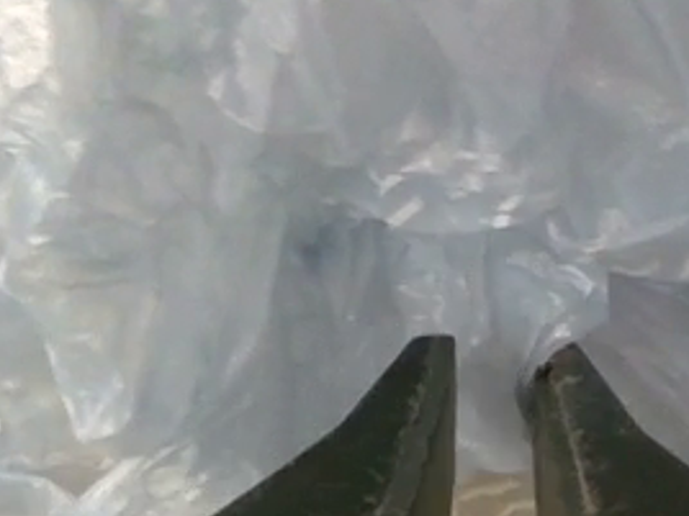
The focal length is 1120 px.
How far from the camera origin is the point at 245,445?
0.152m

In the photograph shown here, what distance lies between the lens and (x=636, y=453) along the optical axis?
9.6 centimetres

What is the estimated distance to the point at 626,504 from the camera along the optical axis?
84 mm

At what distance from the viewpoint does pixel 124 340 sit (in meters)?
0.148

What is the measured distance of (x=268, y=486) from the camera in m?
0.093
